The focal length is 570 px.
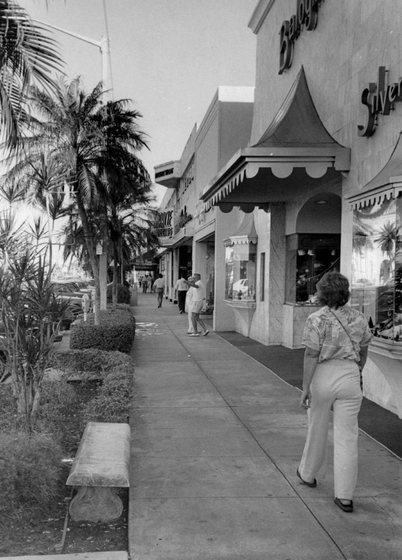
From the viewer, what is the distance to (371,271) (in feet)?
24.6

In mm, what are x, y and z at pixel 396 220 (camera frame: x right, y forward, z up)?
(2278, 6578, 697)

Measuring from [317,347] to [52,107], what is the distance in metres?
11.4

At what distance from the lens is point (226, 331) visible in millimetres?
17094

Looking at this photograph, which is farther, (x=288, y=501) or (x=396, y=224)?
(x=396, y=224)

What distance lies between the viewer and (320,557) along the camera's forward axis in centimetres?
355

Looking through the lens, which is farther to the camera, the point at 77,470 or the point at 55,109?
the point at 55,109

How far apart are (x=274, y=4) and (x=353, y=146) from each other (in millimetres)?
5887

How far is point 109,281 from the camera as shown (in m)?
46.6

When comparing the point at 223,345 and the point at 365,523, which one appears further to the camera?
the point at 223,345

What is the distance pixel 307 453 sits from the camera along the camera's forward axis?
4.66 meters

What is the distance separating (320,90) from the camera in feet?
32.0

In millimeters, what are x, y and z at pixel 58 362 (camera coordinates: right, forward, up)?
(-2222, 8836, -1289)

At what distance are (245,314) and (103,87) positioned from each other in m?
7.23

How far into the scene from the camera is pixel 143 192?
84.0 feet

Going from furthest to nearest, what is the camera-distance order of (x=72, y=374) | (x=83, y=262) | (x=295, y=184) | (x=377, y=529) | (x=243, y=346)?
1. (x=83, y=262)
2. (x=243, y=346)
3. (x=295, y=184)
4. (x=72, y=374)
5. (x=377, y=529)

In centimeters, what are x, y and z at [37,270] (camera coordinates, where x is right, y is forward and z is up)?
(-176, 607, 10)

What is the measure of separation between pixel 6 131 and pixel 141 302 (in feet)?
97.2

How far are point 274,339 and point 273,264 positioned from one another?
1.77 metres

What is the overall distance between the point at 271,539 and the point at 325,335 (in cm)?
151

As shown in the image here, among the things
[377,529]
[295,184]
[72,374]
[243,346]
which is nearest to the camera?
[377,529]

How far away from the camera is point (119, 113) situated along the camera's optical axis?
50.0ft

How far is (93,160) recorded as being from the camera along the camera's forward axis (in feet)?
50.0
